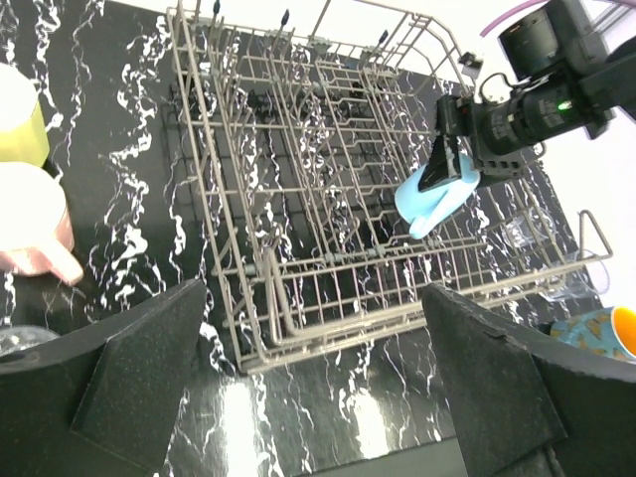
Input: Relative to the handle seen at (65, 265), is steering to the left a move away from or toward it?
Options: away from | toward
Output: toward
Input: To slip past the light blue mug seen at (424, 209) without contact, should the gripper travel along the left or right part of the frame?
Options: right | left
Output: left
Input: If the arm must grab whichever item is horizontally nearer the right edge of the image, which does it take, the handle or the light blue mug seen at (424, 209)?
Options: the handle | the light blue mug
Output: the light blue mug
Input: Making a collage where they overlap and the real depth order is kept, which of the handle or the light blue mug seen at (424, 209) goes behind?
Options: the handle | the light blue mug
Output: the light blue mug
